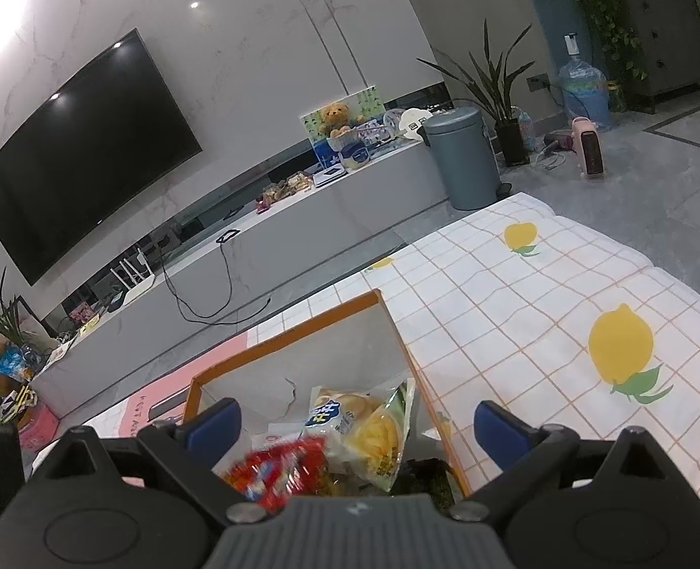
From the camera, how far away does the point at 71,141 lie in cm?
128.9

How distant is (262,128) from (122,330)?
3.761 ft

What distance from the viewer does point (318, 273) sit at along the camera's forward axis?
162.8cm

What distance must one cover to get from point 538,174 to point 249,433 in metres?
1.628

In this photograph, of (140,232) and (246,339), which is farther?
(140,232)

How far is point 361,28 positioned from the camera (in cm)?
149.3

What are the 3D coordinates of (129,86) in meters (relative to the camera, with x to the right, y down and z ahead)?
(-0.949, -0.872, 1.277)

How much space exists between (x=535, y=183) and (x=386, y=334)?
1432 mm

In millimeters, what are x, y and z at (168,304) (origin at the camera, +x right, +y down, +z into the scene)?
(-820, 80, 1584)

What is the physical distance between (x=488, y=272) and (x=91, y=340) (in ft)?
6.004

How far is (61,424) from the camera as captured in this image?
1.618 meters

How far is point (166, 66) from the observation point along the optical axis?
1.351 m

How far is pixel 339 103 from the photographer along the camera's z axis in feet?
5.288

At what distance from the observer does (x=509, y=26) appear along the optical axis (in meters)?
1.573

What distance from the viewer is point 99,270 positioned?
168.7 cm

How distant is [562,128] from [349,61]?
128.9 cm

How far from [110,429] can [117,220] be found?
1.369m

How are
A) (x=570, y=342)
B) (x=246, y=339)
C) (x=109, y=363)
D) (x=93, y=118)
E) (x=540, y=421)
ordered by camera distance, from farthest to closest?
(x=109, y=363) → (x=93, y=118) → (x=246, y=339) → (x=570, y=342) → (x=540, y=421)

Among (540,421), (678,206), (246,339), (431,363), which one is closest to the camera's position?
(540,421)

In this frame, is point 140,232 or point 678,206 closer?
point 678,206

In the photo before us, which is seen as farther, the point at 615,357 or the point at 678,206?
the point at 678,206

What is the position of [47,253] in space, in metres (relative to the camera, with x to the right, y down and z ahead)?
(-1.526, -0.193, 1.465)

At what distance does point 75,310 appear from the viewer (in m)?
1.739
